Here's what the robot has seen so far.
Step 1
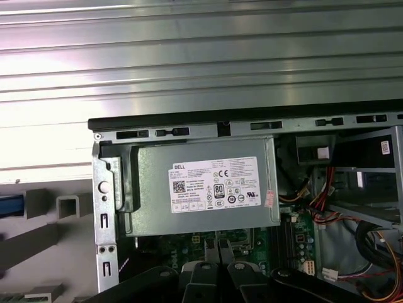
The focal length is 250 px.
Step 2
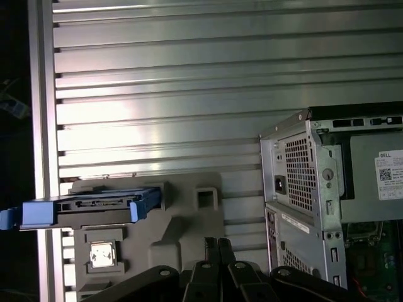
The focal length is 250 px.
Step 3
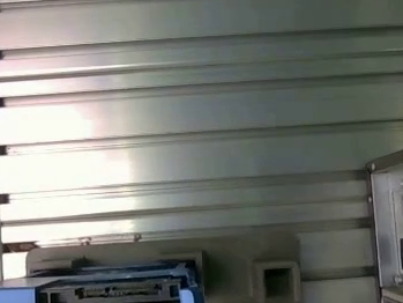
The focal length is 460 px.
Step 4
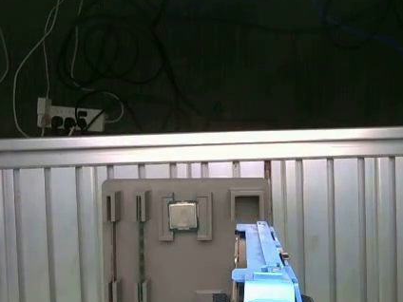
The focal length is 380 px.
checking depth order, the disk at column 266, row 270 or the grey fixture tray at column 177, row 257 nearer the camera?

The disk.

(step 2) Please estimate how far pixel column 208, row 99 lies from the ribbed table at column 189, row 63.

6.2 cm.

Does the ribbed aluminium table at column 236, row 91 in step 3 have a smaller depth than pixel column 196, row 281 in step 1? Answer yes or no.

No.

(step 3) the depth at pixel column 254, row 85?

38.8 cm.

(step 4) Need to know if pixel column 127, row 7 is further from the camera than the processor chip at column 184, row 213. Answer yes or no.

Yes.

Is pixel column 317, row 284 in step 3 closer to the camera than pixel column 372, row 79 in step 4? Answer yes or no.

Yes.

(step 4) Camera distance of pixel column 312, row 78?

129.5 cm.

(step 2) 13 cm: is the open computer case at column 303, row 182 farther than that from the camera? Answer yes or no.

Yes.

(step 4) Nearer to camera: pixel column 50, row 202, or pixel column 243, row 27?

Pixel column 50, row 202.

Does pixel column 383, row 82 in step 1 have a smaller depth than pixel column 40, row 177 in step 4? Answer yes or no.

Yes.

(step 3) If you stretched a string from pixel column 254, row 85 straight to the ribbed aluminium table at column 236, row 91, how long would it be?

1.6 cm.

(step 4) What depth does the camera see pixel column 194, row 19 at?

133.9 cm.

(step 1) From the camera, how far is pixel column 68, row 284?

35.9 cm.

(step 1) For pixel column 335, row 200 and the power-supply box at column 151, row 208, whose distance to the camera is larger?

Pixel column 335, row 200.

